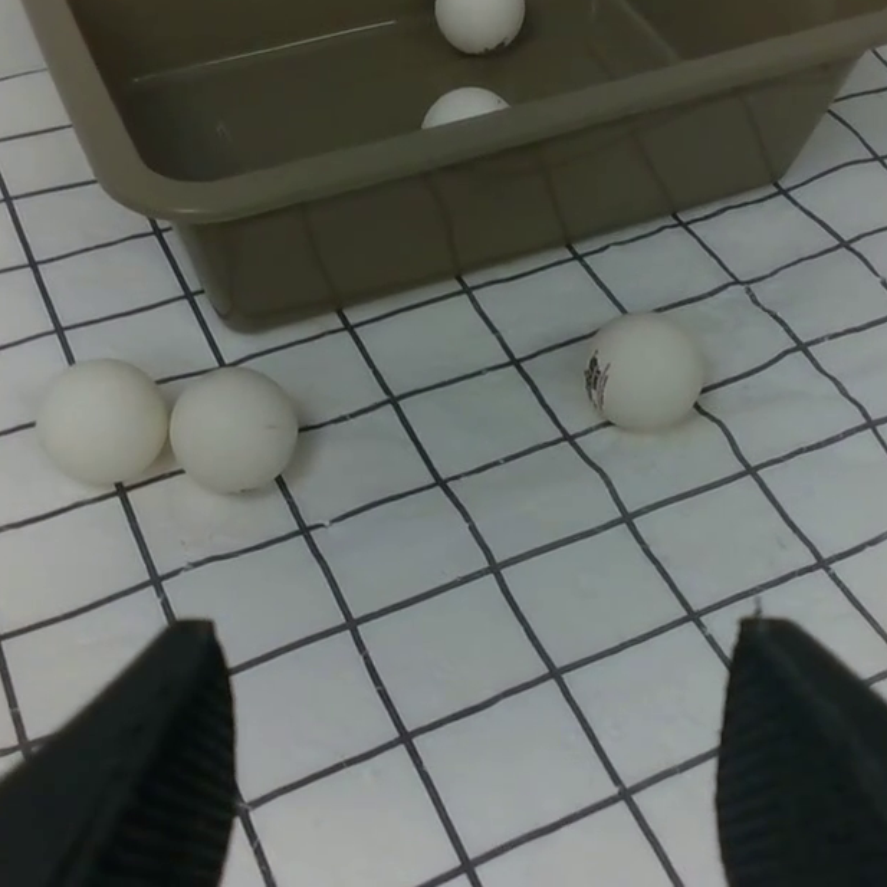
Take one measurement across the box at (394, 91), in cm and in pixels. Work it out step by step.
Real size ~ 27.9 cm
Endpoints: (59, 91), (837, 91)
Apparent size = 837 - 59 = 778 px
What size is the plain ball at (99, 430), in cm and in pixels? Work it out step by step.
Real size ~ 4.1 cm
Endpoints: (75, 479), (132, 366)
Apparent size = sqrt((132 - 75)**2 + (479 - 366)**2) = 127 px
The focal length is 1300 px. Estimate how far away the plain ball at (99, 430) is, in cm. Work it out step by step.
Depth = focal length * real size / apparent size = 1300 * 4.1 / 127 = 42.0 cm
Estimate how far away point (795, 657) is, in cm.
10.6
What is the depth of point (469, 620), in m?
0.40
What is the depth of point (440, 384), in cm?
46.3
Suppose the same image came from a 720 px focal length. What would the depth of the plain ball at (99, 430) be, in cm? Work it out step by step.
Depth = focal length * real size / apparent size = 720 * 4.1 / 127 = 23.2 cm
